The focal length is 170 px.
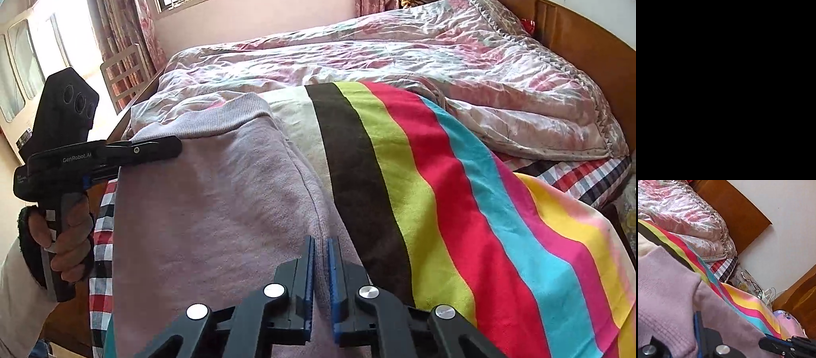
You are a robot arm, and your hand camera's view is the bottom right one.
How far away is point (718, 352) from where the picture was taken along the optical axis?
7.8 cm

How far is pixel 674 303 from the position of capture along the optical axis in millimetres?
112

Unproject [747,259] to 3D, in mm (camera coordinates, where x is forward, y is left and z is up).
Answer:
(1705, -203, 88)

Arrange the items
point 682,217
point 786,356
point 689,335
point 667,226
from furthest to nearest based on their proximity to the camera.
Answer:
point 682,217 → point 667,226 → point 786,356 → point 689,335

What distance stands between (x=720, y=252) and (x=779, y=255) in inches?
26.85

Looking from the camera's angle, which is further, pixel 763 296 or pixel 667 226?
pixel 763 296

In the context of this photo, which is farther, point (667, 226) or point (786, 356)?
point (667, 226)

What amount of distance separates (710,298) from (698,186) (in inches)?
61.83

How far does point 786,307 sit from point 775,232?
2.346 ft

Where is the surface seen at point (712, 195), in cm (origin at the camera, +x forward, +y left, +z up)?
(150.8, 10.9, 68.7)

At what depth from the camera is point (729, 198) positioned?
1.503m

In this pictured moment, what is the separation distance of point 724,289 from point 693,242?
1.475 ft

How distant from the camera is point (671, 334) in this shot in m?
0.083

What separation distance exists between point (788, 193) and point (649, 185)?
1233 millimetres

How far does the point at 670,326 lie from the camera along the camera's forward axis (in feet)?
0.283

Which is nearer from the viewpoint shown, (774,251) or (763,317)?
(763,317)

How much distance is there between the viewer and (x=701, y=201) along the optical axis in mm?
1369

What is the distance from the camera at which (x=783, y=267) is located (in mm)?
1683

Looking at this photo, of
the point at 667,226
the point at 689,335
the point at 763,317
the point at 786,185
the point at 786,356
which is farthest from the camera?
the point at 786,185

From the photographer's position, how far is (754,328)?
9.21 inches

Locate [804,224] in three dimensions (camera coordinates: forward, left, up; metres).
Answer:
(1.540, -0.782, 0.423)

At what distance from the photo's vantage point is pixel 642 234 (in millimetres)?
265

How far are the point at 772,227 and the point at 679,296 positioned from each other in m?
1.594
